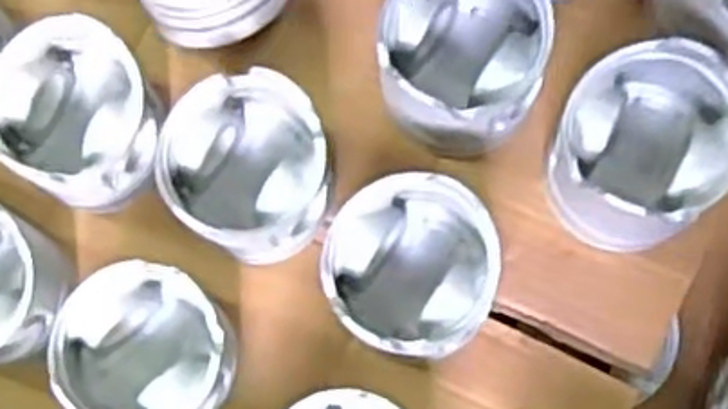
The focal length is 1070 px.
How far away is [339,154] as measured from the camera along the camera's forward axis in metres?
0.644

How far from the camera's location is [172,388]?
556 millimetres

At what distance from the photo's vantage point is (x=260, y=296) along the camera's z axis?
636 mm

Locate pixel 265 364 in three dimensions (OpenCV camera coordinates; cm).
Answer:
(-5.8, 9.4, 62.1)

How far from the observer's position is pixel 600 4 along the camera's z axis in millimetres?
669

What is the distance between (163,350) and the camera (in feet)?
1.969

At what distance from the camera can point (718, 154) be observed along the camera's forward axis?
568 millimetres

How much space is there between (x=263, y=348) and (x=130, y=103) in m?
0.161

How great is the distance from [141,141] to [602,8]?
0.287 metres

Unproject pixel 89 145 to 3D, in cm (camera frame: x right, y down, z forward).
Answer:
(-15.4, -3.3, 59.1)

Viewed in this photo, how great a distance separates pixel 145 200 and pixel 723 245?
379mm

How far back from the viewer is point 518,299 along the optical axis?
0.633 meters

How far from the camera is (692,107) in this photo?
0.605 metres

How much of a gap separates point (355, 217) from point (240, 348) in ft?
0.383

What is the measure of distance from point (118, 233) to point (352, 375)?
0.547 feet

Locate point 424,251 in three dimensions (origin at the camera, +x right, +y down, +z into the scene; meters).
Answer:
(0.034, 0.027, 0.611)

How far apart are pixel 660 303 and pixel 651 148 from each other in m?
0.091

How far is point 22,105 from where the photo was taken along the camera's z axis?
1.947 ft
